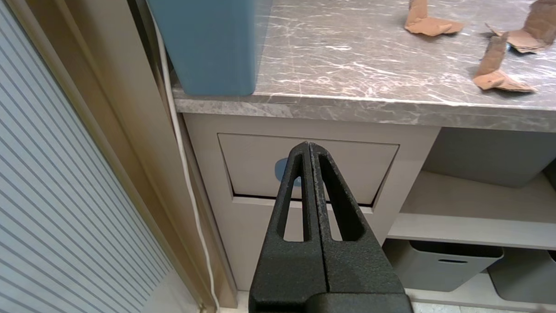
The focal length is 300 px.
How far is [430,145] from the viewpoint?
18.95 inches

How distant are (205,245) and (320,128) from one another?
0.383m

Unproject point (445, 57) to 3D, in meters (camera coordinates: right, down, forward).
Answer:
(0.263, -0.155, 0.469)

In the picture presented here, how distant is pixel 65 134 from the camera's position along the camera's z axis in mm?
356

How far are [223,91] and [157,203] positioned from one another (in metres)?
0.294

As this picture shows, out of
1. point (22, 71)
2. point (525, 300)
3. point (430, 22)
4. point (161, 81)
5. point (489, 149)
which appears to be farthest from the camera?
point (525, 300)

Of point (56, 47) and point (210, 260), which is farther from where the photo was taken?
point (210, 260)

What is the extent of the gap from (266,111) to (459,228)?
61.9 centimetres

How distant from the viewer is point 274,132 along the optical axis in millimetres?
493

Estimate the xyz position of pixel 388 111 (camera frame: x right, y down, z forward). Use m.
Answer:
(0.147, -0.060, 0.402)

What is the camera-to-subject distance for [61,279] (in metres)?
0.365

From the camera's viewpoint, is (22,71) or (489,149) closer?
(22,71)

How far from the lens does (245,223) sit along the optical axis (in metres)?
0.728

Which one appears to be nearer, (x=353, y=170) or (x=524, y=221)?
(x=353, y=170)

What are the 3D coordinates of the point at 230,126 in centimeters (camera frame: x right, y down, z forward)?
(-7.8, -5.0, 49.3)

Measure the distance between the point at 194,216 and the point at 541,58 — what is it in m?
0.648

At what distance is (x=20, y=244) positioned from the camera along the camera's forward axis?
1.011 feet

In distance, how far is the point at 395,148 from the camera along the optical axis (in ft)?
1.634

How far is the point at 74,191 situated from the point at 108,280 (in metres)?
0.166

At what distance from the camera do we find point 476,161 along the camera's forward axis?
30.53 inches

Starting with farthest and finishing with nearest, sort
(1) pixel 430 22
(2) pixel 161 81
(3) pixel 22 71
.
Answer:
(1) pixel 430 22 → (2) pixel 161 81 → (3) pixel 22 71

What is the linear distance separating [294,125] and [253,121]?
66 millimetres

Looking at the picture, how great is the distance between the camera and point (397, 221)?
29.78 inches
